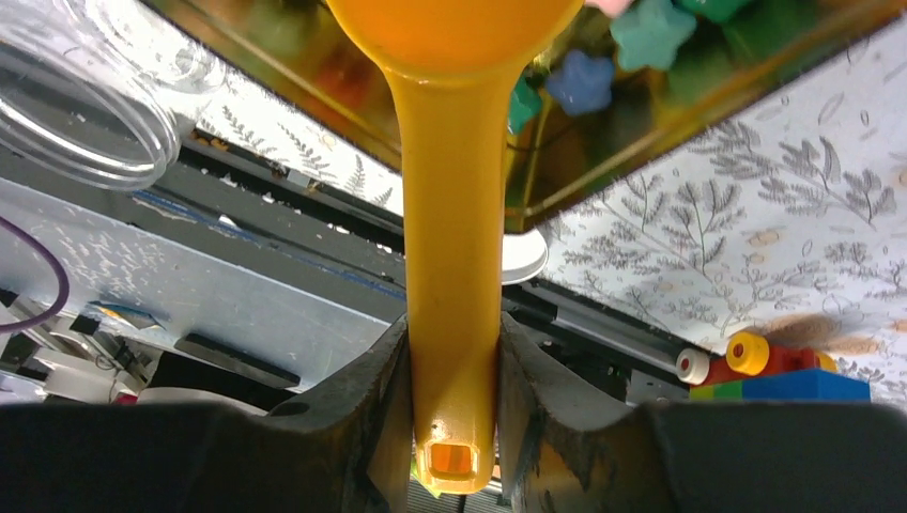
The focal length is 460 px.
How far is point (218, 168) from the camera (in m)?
0.297
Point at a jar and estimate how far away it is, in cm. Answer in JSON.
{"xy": [98, 114], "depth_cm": 26.7}
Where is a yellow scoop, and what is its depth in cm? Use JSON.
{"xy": [451, 48], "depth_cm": 7.5}
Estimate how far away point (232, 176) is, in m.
0.298
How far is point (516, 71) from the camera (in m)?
0.076
